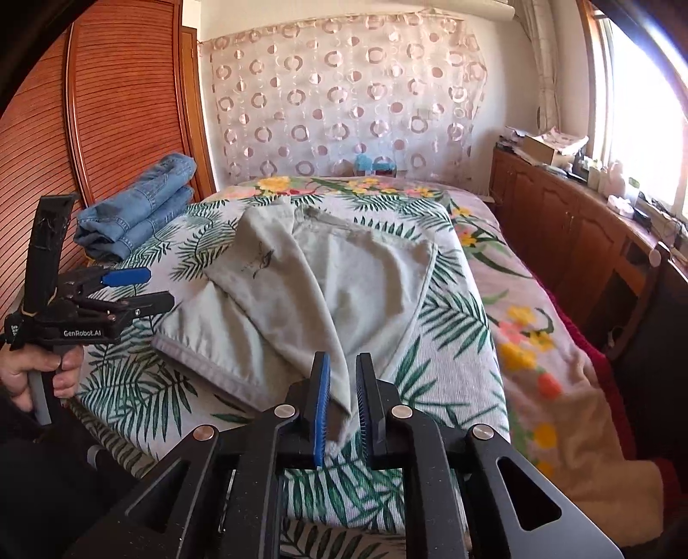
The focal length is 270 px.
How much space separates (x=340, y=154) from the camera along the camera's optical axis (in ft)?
6.289

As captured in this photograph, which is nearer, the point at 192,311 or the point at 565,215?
the point at 192,311

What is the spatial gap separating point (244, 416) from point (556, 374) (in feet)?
1.908

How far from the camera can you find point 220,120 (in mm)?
1760

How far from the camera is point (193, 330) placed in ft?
0.644

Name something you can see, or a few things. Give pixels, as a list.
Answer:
- grey pants [326, 293]

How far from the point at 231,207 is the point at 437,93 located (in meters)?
1.876

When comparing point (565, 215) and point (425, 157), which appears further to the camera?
point (425, 157)

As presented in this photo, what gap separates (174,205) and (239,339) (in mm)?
407

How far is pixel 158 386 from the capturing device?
0.571 feet

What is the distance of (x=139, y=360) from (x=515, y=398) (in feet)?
1.893

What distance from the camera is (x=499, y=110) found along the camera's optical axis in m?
1.452

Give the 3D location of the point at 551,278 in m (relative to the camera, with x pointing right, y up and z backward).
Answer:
(1.117, 0.085, -1.120)

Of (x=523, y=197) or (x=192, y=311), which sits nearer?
(x=192, y=311)

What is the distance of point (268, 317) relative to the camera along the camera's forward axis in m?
0.212

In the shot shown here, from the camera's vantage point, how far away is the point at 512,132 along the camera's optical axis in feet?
4.537

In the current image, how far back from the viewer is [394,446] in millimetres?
66

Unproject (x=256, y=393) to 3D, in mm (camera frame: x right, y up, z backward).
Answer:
(-59, -68, -169)
